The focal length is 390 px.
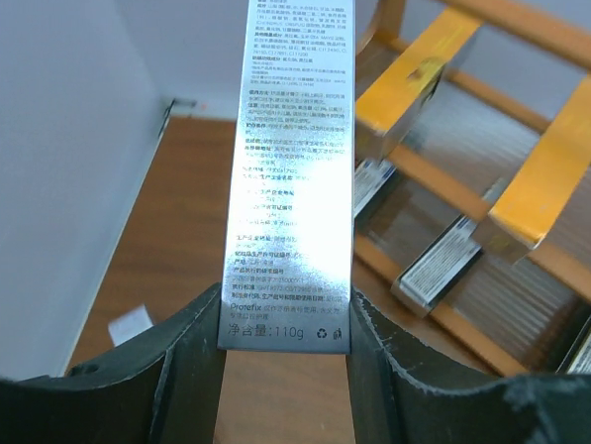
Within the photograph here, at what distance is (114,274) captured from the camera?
49.7 centimetres

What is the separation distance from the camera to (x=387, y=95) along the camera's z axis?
13.04 inches

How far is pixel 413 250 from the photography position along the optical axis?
47.2 centimetres

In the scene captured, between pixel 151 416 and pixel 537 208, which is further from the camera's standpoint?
pixel 537 208

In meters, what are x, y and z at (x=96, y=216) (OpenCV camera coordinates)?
(-0.263, -0.007, 0.516)

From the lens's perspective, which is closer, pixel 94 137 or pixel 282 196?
pixel 282 196

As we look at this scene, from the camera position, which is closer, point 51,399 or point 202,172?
point 51,399

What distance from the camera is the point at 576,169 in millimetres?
281

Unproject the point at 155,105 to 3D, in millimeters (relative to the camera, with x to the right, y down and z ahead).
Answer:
(-228, -190, 639)

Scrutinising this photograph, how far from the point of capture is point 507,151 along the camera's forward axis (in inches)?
14.32

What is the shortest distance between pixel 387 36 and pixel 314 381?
38.5 centimetres

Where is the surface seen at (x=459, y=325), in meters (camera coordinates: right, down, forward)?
(0.179, 0.113, 0.411)

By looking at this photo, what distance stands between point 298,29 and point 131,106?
1.614ft

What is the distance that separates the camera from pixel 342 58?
14.7cm

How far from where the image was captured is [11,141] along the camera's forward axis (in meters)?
0.379

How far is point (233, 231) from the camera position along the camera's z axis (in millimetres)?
130

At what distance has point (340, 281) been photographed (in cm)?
12.5

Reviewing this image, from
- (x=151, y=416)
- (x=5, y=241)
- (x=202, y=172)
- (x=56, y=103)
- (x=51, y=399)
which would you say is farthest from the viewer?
(x=202, y=172)

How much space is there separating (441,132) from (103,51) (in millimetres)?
426

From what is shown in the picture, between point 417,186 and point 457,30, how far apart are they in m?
0.203

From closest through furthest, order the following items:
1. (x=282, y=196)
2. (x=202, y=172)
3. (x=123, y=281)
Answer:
(x=282, y=196) < (x=123, y=281) < (x=202, y=172)

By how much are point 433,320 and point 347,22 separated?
37.3 centimetres
